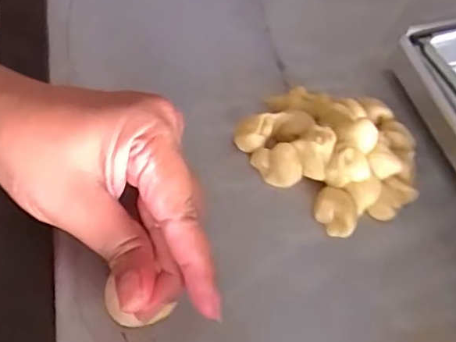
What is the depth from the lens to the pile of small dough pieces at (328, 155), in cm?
32.3
